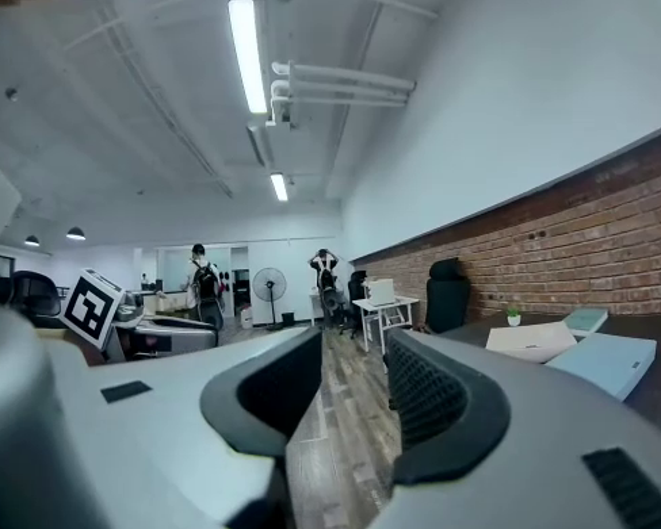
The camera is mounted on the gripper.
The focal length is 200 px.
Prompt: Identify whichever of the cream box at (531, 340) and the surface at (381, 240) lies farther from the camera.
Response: the surface at (381, 240)

